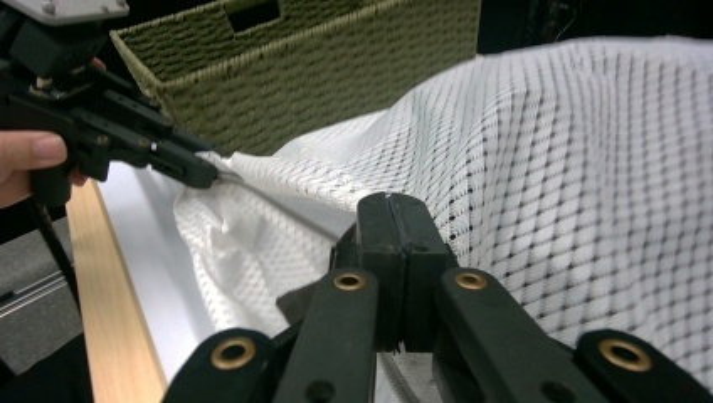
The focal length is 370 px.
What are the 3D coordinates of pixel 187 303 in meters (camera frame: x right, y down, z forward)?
(-0.130, 0.079, 0.281)

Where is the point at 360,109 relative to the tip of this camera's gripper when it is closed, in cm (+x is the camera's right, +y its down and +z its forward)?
(-0.3, -10.9, 29.8)

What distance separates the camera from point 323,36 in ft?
1.125

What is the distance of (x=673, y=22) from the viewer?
1384 mm

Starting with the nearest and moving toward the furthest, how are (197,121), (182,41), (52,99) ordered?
(52,99), (197,121), (182,41)

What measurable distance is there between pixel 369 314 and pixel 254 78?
30.4 cm

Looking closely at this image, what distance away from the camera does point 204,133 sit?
1.044 feet

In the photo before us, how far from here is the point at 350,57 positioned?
1.218ft

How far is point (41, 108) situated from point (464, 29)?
427 mm

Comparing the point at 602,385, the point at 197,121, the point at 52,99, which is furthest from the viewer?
the point at 197,121

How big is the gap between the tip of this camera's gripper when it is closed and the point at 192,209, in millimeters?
199

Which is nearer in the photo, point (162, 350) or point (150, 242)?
point (162, 350)

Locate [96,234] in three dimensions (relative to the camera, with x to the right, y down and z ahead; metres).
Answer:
(-0.266, 0.034, 0.372)

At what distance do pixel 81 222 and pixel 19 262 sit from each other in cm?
132.3

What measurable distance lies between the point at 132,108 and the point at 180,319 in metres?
0.157

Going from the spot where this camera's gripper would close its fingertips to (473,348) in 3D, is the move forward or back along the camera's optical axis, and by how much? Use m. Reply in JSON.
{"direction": "back", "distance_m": 0.056}

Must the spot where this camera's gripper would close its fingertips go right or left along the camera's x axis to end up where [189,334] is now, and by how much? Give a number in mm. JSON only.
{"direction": "left", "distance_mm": 128}

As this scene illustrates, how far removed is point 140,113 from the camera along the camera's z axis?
0.259m

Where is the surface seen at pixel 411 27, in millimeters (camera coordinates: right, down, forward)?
(61, -190, 399)

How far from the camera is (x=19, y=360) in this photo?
3.332 ft

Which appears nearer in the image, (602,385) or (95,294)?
(602,385)

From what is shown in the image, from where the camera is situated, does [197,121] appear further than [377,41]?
No

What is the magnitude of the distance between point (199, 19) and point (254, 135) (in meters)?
0.265

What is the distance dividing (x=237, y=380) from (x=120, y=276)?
1.112 feet

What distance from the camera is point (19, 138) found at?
0.211m

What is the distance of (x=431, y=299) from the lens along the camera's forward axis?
78mm

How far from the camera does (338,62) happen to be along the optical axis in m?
0.366
